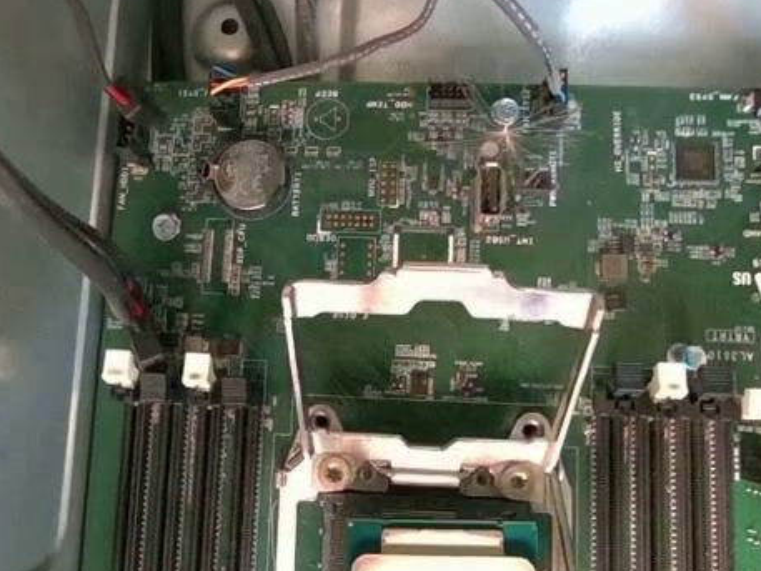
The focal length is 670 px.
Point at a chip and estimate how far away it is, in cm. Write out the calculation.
Pixel: (695, 153)
Edge pixels: (696, 140), (696, 182)
Size in pixels = 182 - 140 = 42 px
True size ~ 1.2 cm
Depth = focal length * true size / size in pixels = 670 * 1.2 / 42 = 19.1 cm
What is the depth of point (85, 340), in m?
0.18
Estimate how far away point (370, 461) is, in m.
0.17
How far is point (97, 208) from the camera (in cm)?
18.2
